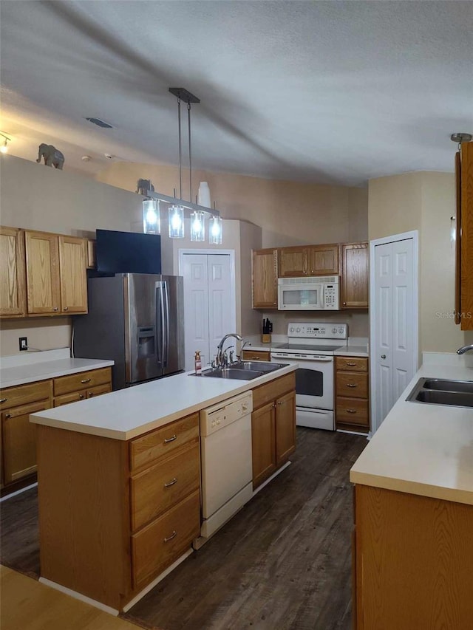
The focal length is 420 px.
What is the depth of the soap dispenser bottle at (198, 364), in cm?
320.3
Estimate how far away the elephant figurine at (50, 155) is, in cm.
407.4
